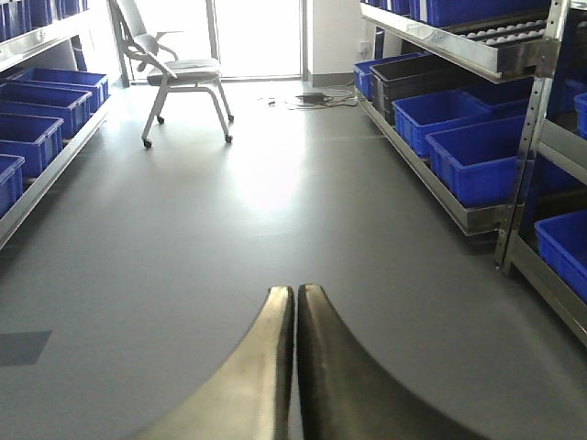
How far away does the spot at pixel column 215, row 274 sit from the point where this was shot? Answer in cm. 170.4 centimeters.
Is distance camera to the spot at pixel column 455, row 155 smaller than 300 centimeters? Yes.
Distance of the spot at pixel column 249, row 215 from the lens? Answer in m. 2.082 meters.
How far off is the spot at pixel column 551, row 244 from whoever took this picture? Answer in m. 1.304 meters.
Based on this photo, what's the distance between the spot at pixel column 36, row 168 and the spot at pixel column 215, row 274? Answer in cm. 95.8 centimeters.
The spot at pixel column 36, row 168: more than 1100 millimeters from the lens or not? Yes.
